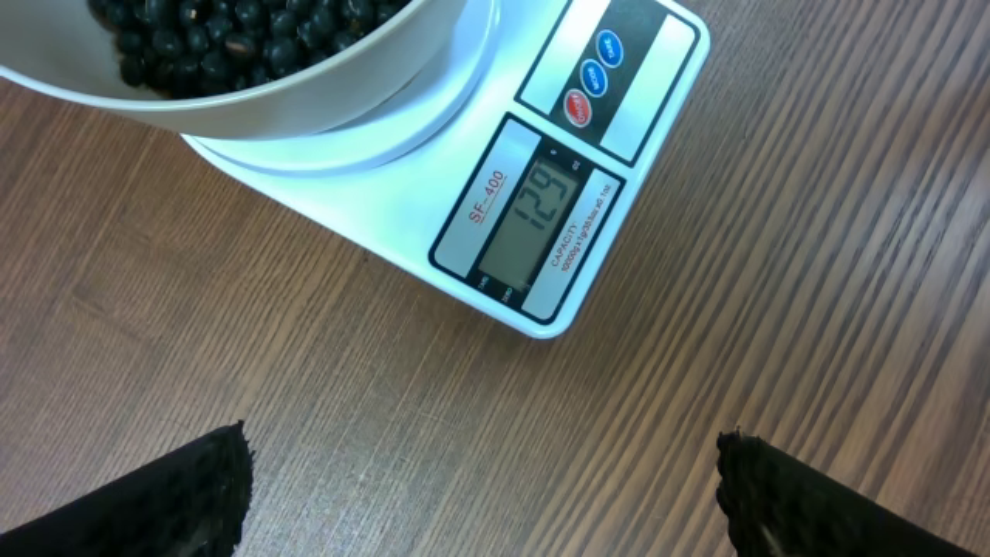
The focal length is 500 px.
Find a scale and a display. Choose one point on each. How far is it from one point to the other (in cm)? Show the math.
Scale: at (480, 178), depth ≈ 19.8 cm
Display: at (537, 209), depth ≈ 20.0 cm
Gap in the image plane ≈ 2.6 cm
Depth gap = 20.0 − 19.8 = 0.2 cm
Distance = √(gap in the image plane² + depth gap²) = √(2.6² + 0.2²) = 2.6 cm
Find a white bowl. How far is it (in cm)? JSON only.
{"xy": [59, 56], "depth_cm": 14.7}
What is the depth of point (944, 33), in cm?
22.9
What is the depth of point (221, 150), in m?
0.184
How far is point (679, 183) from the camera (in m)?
0.222
